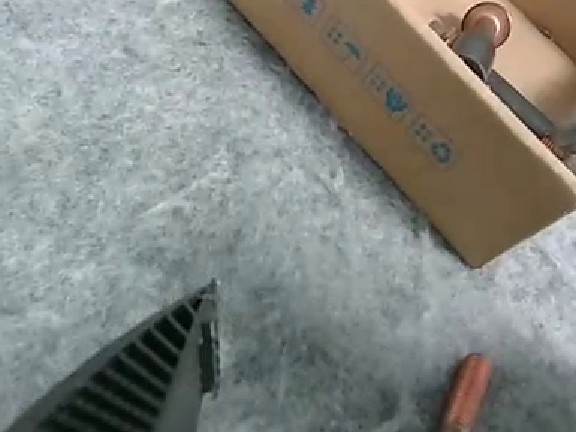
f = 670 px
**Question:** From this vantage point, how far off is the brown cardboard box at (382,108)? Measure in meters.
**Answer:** 0.231 meters

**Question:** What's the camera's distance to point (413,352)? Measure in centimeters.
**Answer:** 21.2 centimeters

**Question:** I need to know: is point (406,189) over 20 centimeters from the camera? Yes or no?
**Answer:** yes

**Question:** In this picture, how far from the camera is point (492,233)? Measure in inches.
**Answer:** 8.9 inches

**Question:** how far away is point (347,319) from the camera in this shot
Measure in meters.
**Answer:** 0.208 meters

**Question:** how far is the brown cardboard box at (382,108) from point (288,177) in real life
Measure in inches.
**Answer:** 1.6 inches

